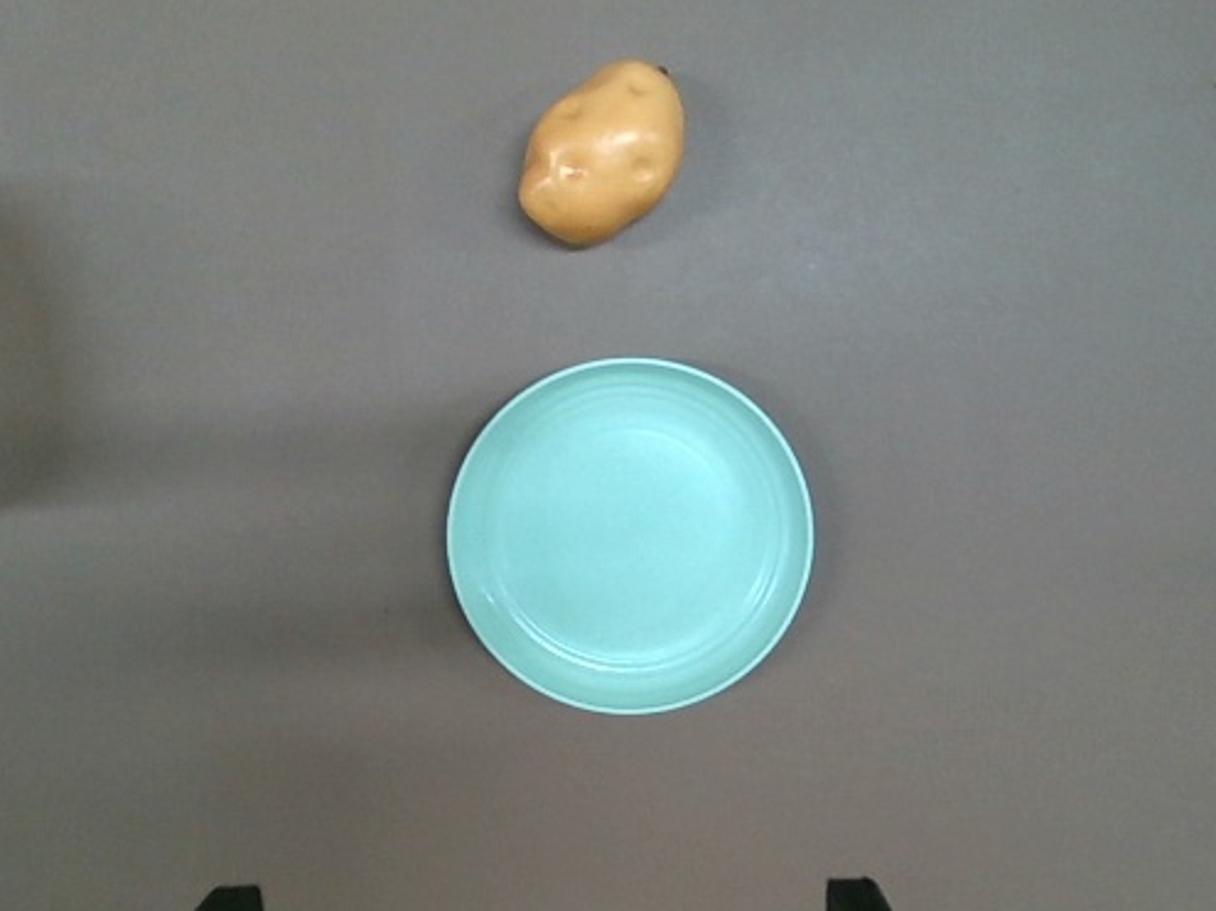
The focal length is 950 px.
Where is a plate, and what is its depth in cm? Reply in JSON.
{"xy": [630, 521], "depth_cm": 52.3}
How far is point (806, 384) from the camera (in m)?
0.516
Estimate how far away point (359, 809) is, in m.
0.570
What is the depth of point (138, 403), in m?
0.513
